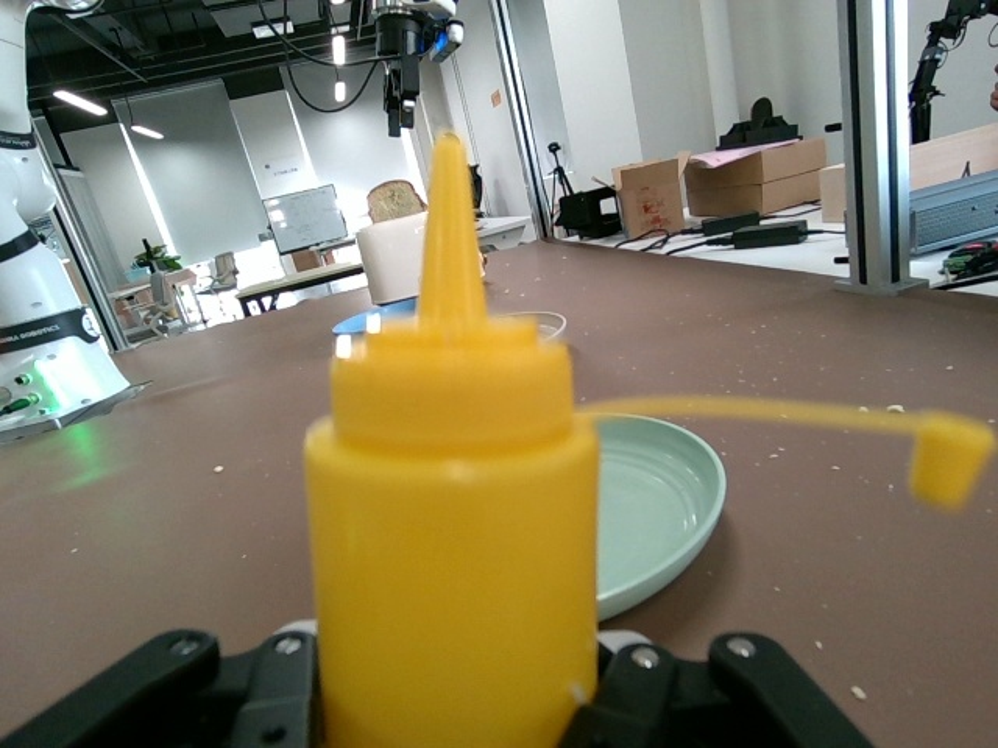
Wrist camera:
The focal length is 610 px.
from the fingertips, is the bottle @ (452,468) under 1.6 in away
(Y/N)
N
